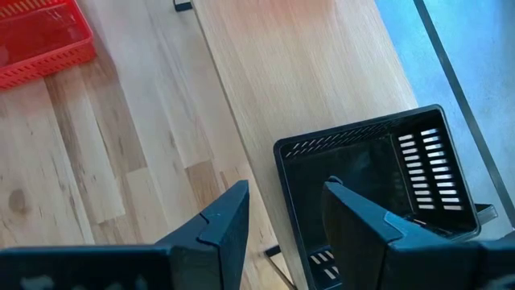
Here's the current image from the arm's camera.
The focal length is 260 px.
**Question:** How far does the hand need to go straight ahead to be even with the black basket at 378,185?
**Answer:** 14.1 centimetres.

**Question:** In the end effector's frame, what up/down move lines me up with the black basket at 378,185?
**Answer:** 7.7 centimetres down.

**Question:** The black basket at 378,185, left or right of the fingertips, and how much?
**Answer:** 11.0 centimetres right.

